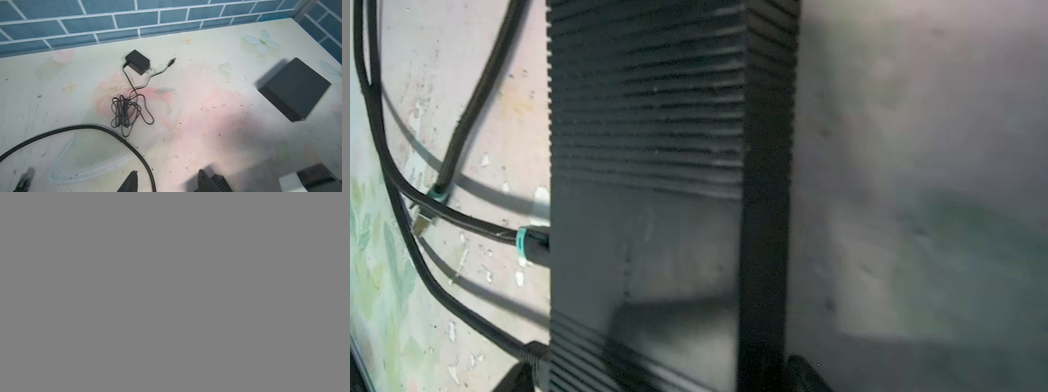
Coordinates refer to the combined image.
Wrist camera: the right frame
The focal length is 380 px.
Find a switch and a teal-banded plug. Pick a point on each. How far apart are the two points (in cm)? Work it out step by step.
Switch: pixel (659, 102), depth: about 8.8 cm
Teal-banded plug: pixel (532, 244), depth: about 15.1 cm
Offset across the image: about 6.6 cm
Depth offset = 15.1 - 8.8 = 6.3 cm
Total distance = sqrt(offset across the image^2 + depth offset^2) = sqrt(6.6^2 + 6.3^2) = 9.1 cm
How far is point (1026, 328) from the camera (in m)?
0.068
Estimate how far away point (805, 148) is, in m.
0.092
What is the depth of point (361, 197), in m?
0.360
